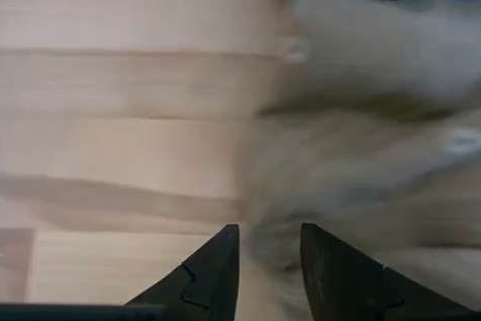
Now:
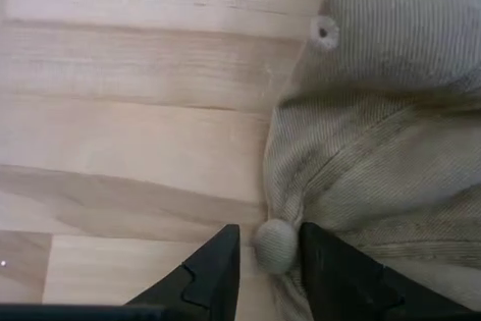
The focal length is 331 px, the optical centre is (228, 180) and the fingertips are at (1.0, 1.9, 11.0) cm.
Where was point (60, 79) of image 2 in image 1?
[37, 102]
